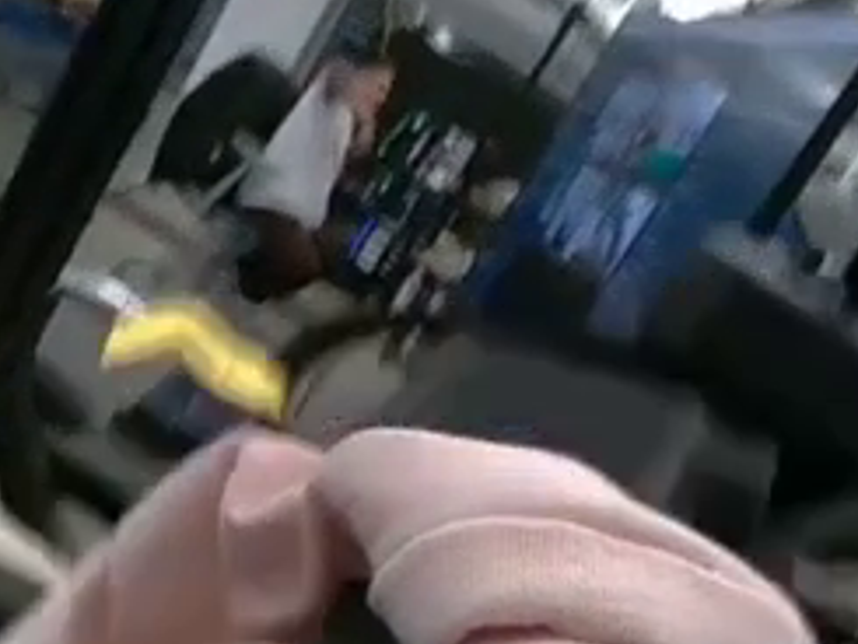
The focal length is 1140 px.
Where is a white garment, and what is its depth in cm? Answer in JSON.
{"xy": [285, 187], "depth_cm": 450.2}
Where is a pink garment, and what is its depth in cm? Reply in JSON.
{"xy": [551, 589], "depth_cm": 8.8}
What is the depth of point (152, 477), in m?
1.030
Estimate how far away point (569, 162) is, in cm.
129.3
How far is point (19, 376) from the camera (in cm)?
59.9
